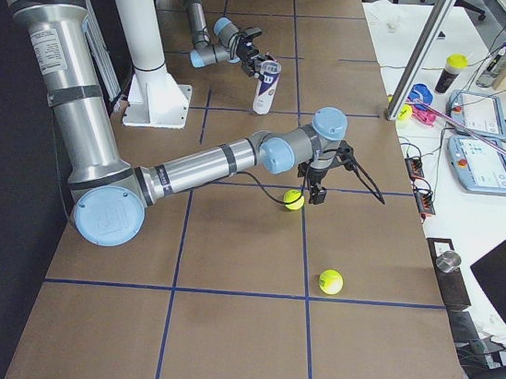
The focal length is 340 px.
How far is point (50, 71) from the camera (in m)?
0.559
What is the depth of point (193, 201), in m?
1.201
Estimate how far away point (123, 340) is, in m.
0.937
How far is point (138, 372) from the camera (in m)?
0.894
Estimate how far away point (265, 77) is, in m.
1.283
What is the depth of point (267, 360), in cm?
91.1
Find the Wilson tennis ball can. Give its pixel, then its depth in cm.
(270, 69), 129.1 cm
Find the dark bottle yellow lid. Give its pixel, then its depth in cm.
(455, 62), 156.0 cm
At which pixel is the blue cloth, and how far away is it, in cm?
(420, 95), 167.0 cm
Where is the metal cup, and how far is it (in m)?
(446, 262), 1.076 m
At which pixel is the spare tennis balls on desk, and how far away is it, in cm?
(405, 113), 155.2 cm
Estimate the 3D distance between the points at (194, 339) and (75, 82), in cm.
71.2
